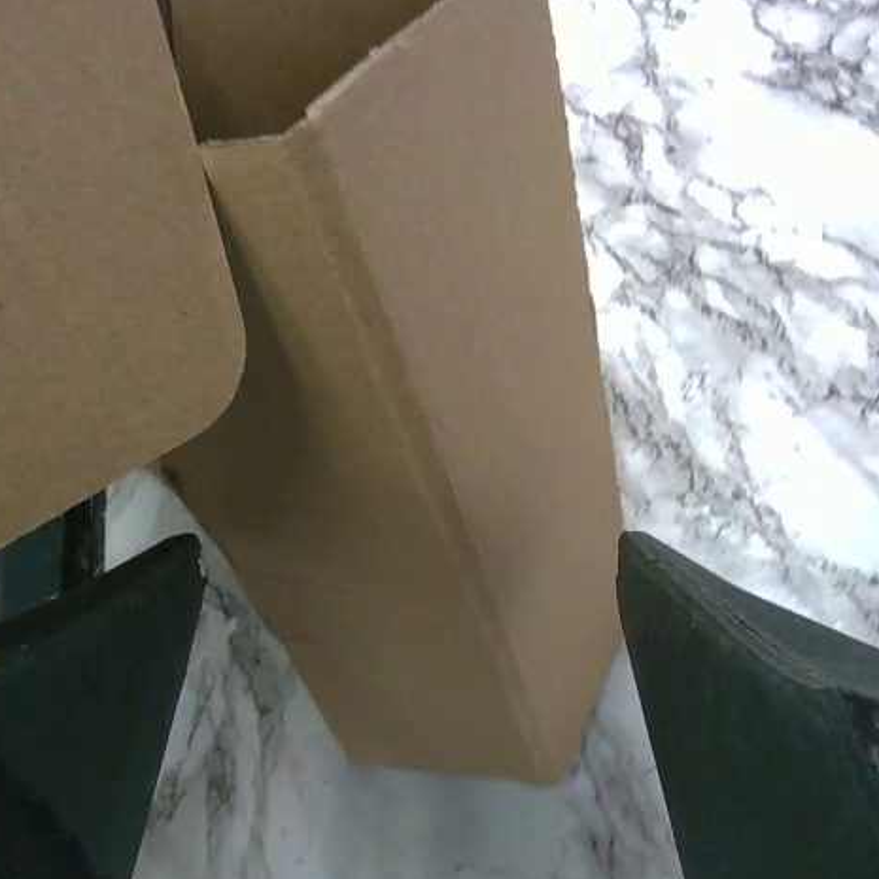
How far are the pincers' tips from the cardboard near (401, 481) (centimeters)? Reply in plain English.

The cardboard near (401, 481) is located 2.3 cm from the end effector's fingertips.

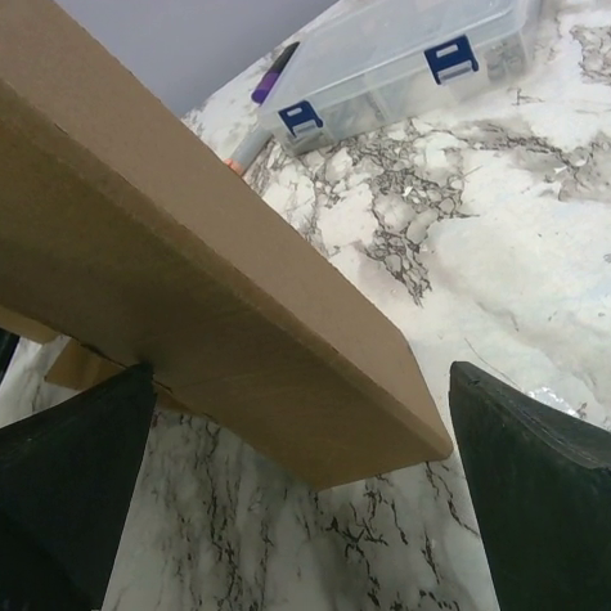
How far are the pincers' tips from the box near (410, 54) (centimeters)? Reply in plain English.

The box near (410, 54) is located 25.3 cm from the end effector's fingertips.

